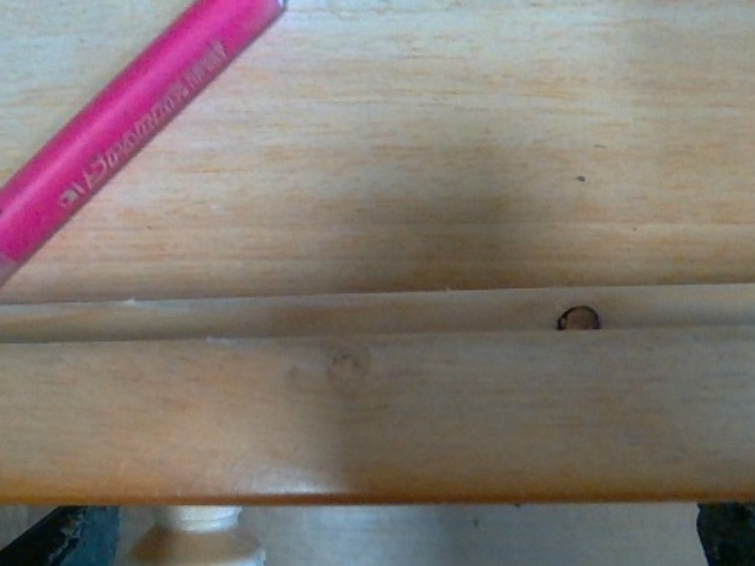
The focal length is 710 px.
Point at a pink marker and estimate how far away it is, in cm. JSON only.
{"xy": [104, 127], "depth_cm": 14.9}
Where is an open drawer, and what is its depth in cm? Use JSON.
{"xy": [335, 413], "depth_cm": 6.8}
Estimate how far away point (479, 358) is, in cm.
6.9
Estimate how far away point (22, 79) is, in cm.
16.2
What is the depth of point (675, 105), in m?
0.16
